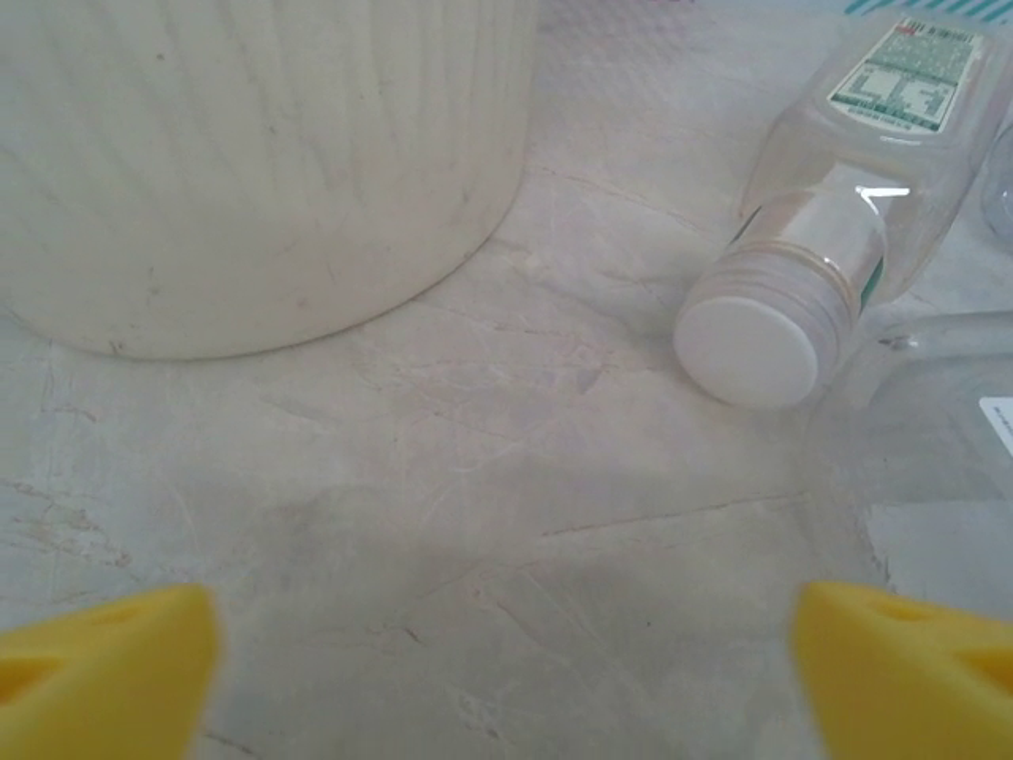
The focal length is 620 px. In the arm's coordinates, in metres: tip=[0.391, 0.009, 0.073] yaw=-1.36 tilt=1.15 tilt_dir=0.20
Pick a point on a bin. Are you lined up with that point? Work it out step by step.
Bin: at (238, 159)
Going straight down, the gripper lands at: (496, 705)
Error right in the picture ≈ -0.051 m
Error up in the picture ≈ 0.080 m
Picture right, in the arm's axes = (cos(yaw), sin(yaw)) = (cos(-1.36), sin(-1.36)) = (0.209, -0.978)
Picture up, in the arm's axes = (-sin(yaw), cos(yaw)) = (0.978, 0.209)
Move = error right × picture right + error up × picture up = -0.051 × (0.209, -0.978) + 0.080 × (0.978, 0.209) = (0.068, 0.067) m
New position = tip + move = (0.391, 0.009) + (0.068, 0.067) = (0.459, 0.076) m
Length of the move = √(0.068² + 0.067²) = 0.095 m
Lined up (within 0.02 m)? 0.095 ≥ 0.02, so no
